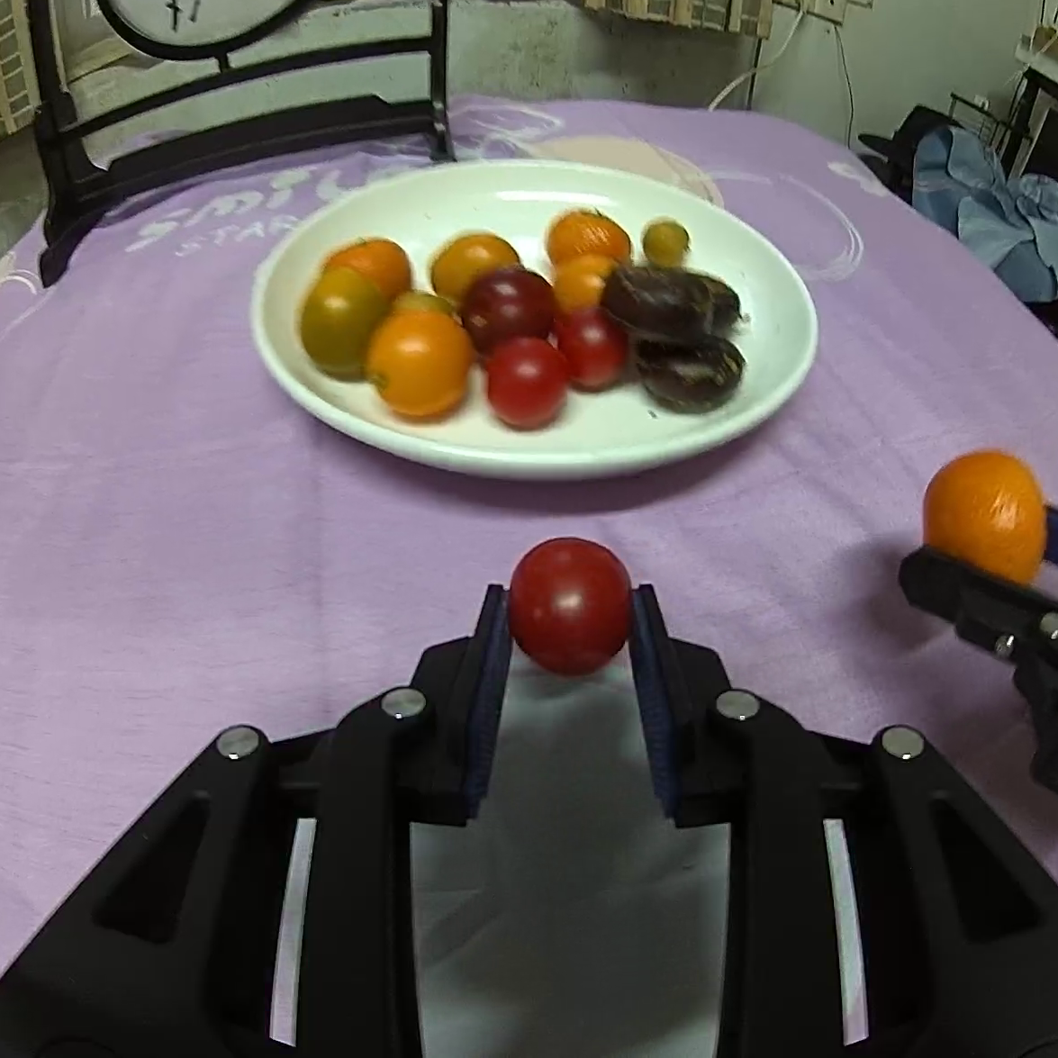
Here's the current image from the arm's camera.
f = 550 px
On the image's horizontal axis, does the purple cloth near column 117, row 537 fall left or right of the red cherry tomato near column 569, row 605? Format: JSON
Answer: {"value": "left"}
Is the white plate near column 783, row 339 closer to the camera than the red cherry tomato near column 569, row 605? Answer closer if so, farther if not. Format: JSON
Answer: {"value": "farther"}
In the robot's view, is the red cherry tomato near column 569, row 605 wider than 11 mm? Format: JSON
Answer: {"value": true}
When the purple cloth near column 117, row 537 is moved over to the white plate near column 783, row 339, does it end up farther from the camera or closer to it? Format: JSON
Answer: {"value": "farther"}
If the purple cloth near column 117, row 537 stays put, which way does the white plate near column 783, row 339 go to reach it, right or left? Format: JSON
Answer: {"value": "left"}
